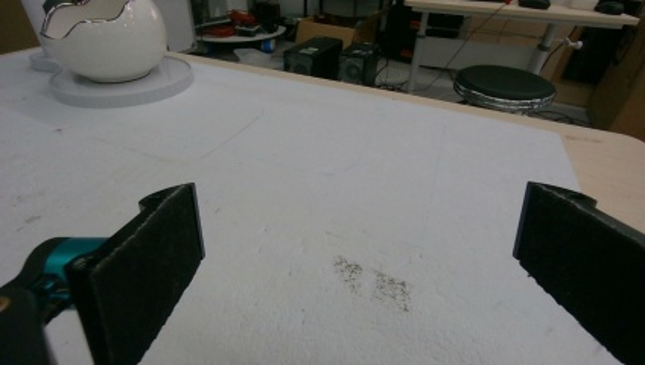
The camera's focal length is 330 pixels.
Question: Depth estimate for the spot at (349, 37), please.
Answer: 234.1 centimetres.

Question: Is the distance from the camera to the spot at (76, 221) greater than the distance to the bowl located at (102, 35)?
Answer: No.

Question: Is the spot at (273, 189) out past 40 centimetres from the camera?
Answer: No.

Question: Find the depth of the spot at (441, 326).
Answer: 18.0 centimetres.

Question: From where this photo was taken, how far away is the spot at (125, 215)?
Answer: 23.9 centimetres.

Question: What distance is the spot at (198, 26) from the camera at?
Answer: 266.1 centimetres.

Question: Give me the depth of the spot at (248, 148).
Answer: 32.1 centimetres.

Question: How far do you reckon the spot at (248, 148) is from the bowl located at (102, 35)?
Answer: 20.8 centimetres.

